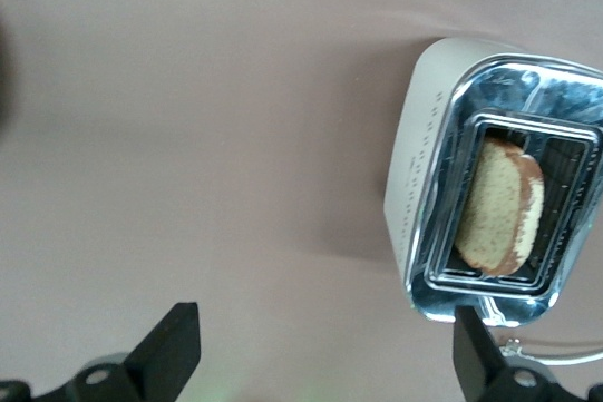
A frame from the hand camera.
To bring the tool in line with the bread, nudge it right.
The forward distance from the fingertips along the gripper's pointing direction to the toaster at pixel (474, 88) is one hundred seventy-three millimetres.
To point right at the toaster, the image-frame shift for the gripper is up.
The bread has a depth from the camera of three hundred thirty-nine millimetres.
The lateral shift required before the jaws line up with the toaster is ninety-nine millimetres right.
